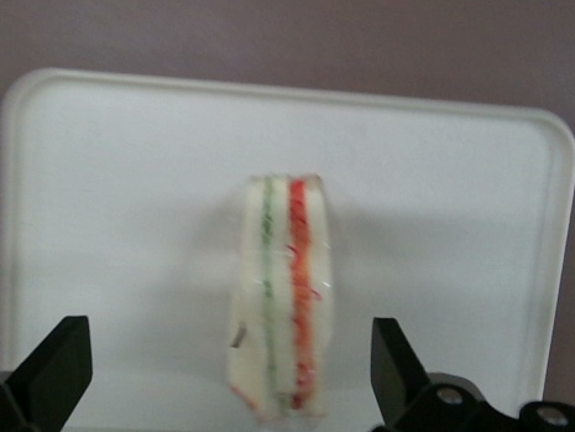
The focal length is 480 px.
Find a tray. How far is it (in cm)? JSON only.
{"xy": [119, 188], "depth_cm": 31.8}
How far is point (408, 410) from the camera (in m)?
0.101
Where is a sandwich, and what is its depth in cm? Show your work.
Position in the image: (285, 295)
Edge pixels: (272, 421), (294, 179)
Apparent size = sqrt((294 - 272)^2 + (421 - 179)^2) = 243 px
Real size: about 14.7 cm
Distance from the camera = focal length * real size / apparent size = 480 * 14.7 / 243 = 29.0 cm
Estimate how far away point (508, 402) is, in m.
0.345
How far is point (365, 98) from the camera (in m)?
0.318
